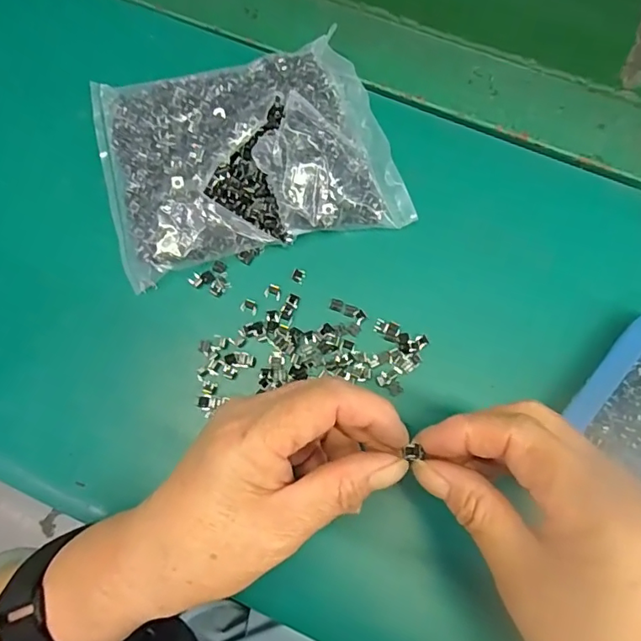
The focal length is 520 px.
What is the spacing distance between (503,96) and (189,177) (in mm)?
200

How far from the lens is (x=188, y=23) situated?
0.345 metres

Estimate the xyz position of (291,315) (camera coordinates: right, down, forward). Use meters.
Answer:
(-0.017, -0.003, 0.297)

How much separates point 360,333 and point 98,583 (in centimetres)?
17.3

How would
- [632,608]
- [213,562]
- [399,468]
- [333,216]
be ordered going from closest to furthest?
1. [632,608]
2. [213,562]
3. [399,468]
4. [333,216]

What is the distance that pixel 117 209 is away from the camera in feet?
1.015

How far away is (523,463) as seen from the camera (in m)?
0.187

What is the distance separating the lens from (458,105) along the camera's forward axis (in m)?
0.325

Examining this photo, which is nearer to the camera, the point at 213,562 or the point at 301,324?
the point at 213,562

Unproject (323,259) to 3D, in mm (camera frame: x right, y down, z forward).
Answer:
(2, -36, 305)

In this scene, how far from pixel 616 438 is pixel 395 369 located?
12.0cm

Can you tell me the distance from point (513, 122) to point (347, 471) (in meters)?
0.240

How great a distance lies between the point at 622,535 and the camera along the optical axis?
166 millimetres

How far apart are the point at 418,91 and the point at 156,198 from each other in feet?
0.572

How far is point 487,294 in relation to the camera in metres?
0.309

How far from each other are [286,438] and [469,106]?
0.803 ft

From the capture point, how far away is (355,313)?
0.296 meters

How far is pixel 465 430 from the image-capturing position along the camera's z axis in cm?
20.2

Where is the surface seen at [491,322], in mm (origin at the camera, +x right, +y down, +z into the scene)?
(101, 1, 308)

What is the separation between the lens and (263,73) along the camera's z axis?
31.2cm

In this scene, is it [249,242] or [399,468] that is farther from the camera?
[249,242]

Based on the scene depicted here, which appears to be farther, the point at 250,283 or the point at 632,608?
the point at 250,283

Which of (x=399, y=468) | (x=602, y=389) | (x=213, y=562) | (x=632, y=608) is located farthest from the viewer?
(x=602, y=389)
